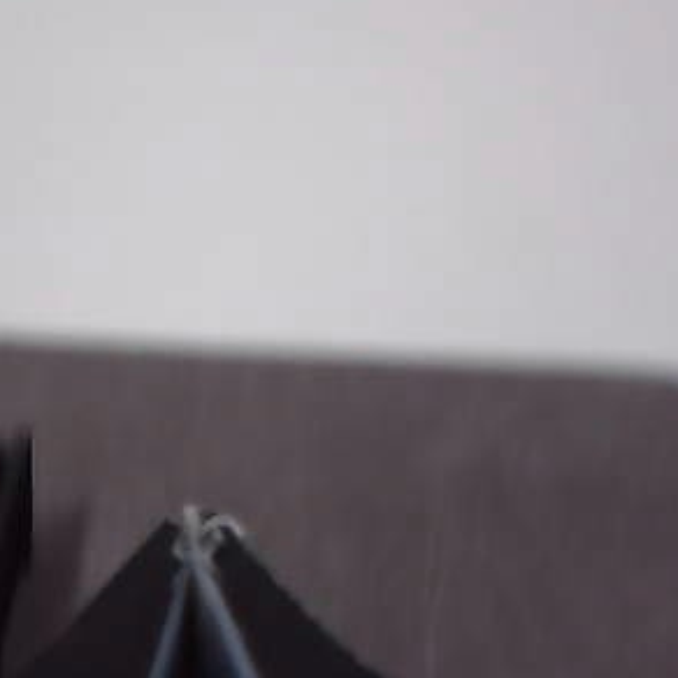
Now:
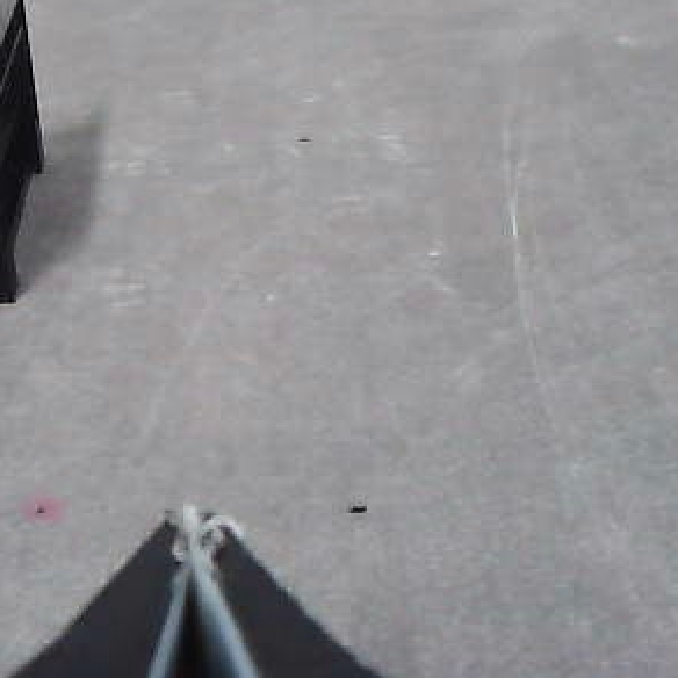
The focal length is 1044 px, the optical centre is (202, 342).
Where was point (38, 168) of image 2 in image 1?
[27, 566]
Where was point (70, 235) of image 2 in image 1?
hidden
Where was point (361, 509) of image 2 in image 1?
out of view
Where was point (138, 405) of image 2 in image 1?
out of view
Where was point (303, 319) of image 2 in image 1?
out of view
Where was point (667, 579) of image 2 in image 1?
out of view
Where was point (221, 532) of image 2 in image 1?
on the gripper
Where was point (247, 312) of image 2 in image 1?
out of view
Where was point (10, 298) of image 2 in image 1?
out of view
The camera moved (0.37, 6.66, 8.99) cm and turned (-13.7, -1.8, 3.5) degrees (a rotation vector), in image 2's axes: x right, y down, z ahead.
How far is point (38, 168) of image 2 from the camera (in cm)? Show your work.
In image 1: (27, 566)
Lens distortion: small
With the camera's turn undone = (27, 566) rotated by (13.7, 1.8, -3.5) degrees = (70, 322)
Disparity in y = 322 - 168 = 154 px
Pixels from centre = 322 - 342 = -20 px
Depth = (focal length * move down - pixels from centre * move ahead) / disparity = (1044 * 6.66 - (-20) * 8.99) / 154 = (6953.04 - (-179.8)) / 154 = 7132.84 / 154 = 46.3 cm
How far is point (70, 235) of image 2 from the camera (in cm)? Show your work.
In image 1: hidden, so can't triangulate
Estimated depth ~ 42.2 cm
